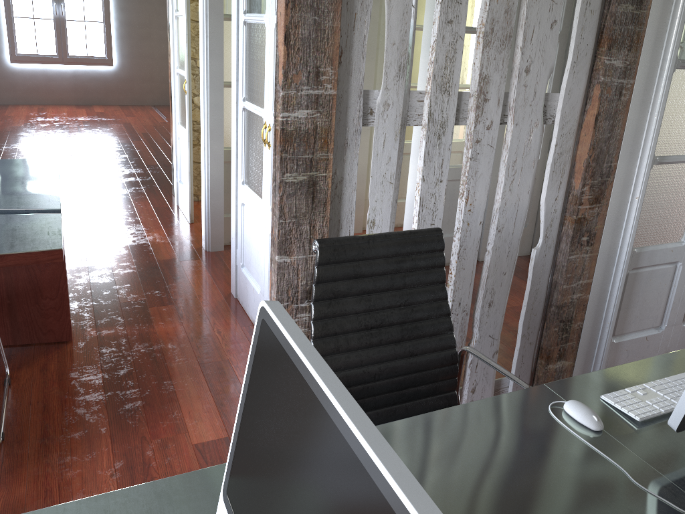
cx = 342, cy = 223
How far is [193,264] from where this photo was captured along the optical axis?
13.2 feet

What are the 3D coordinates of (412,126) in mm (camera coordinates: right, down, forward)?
(815, -1131, 6908)

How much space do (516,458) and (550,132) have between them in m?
3.43

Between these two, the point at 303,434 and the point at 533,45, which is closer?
the point at 303,434

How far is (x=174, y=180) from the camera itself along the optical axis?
5.20 meters

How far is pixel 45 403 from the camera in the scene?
2499mm

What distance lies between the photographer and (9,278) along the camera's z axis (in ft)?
9.18

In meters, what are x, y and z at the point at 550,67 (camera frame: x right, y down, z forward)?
(0.77, -0.57, 2.18)

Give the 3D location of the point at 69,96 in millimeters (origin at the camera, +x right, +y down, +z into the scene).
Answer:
(-4750, -2221, 10297)

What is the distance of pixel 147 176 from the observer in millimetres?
6108

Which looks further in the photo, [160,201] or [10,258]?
[160,201]

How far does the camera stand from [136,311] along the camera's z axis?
3.32 meters

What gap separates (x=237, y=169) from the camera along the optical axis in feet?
10.9

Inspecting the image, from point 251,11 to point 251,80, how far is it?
33 cm

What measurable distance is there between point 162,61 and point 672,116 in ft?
32.0

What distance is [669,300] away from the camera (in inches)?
117

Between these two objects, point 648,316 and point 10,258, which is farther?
point 648,316

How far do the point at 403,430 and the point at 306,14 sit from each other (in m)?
1.15

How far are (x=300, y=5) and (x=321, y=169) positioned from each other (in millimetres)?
491

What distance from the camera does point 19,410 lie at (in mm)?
2448

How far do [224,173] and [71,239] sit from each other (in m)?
1.22

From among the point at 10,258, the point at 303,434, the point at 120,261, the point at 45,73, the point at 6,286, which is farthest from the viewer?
the point at 45,73

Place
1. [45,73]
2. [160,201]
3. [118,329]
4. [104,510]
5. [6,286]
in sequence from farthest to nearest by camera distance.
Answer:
[45,73], [160,201], [118,329], [6,286], [104,510]
